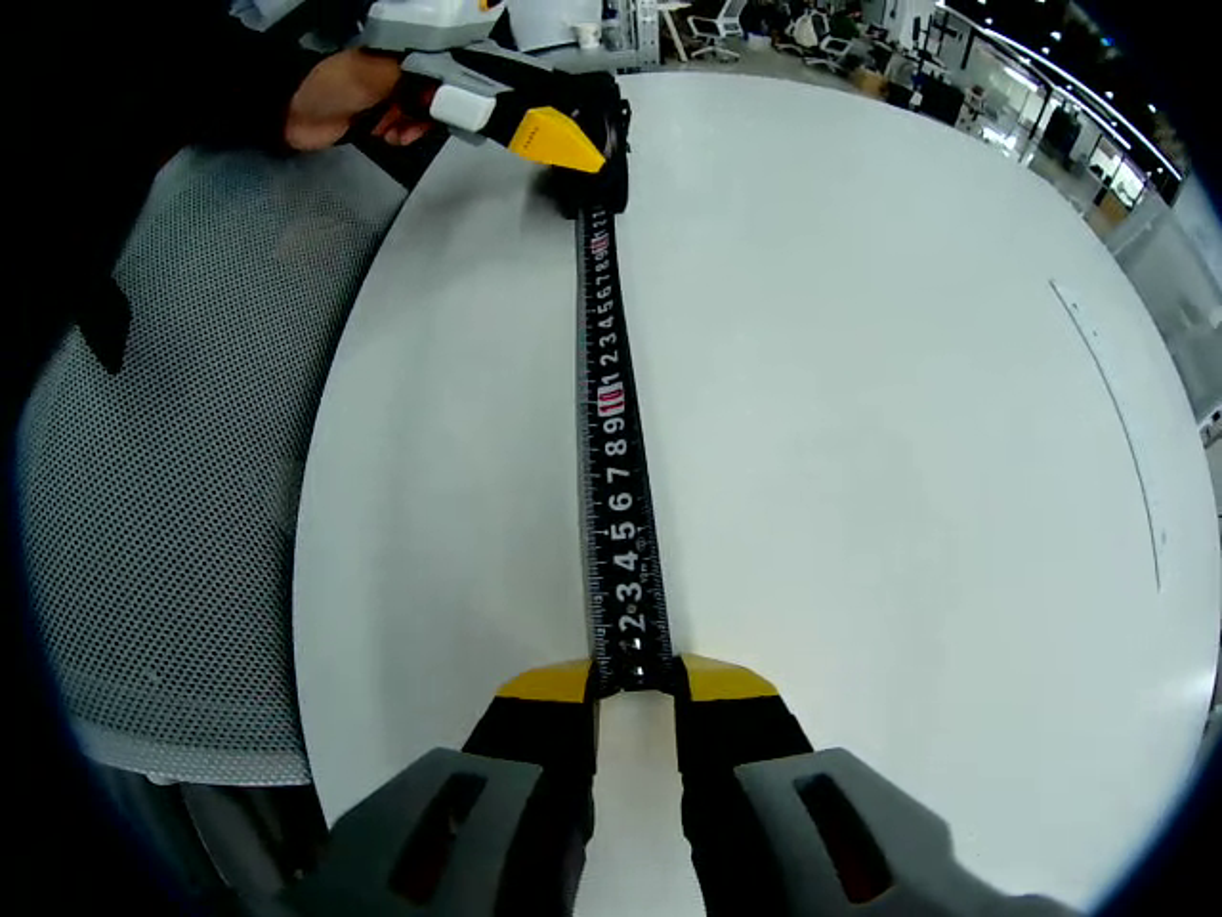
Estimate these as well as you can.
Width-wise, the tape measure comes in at 0.9 inches.
